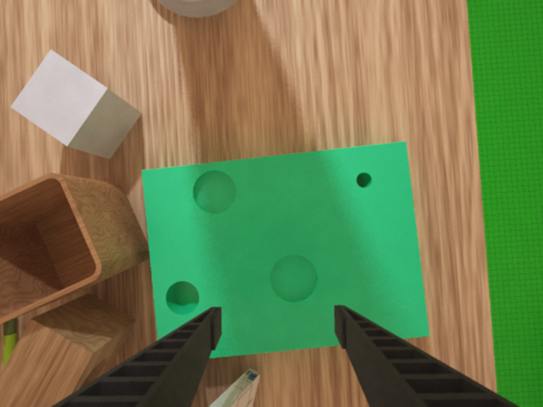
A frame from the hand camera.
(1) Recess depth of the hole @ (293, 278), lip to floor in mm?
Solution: 4 millimeters.
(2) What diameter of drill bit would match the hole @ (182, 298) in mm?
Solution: 23 millimeters.
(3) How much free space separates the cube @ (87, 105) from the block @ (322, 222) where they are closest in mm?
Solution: 38 millimeters.
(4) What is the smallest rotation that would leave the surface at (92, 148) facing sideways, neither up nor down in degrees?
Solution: 0 degrees.
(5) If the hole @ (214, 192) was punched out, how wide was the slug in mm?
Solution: 31 millimeters.
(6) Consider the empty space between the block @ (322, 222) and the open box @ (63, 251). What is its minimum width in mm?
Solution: 10 millimeters.
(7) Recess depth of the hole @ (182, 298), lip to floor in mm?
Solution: 16 millimeters.
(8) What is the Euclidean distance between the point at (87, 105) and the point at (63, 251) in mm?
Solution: 117 millimeters.
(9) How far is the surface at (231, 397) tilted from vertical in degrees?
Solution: 0 degrees.
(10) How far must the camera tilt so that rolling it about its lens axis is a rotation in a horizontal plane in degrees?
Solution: 2 degrees.
